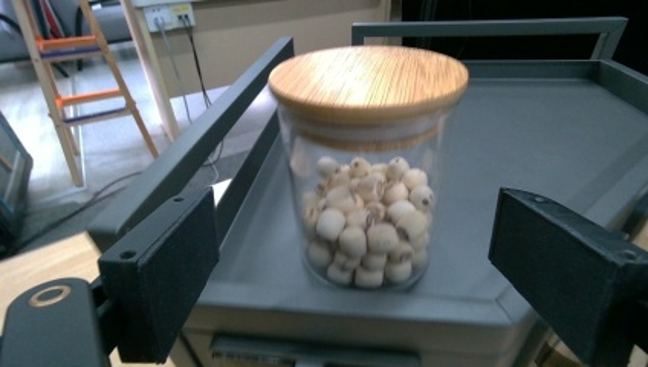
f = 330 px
Distance of the spot at (202, 90) relative to the seed jar located at (369, 164)?
A) 142.5 cm
B) 586.0 cm
C) 1188.6 cm
D) 288.9 cm
-> A
For this image, determine the depth of the seed jar located at (369, 164).
A) 2.3 cm
B) 4.7 cm
C) 9.9 cm
-> C
Find the depth of the spot at (411, 69).
A) 10.8 cm
B) 3.1 cm
C) 20.2 cm
D) 5.8 cm
-> A
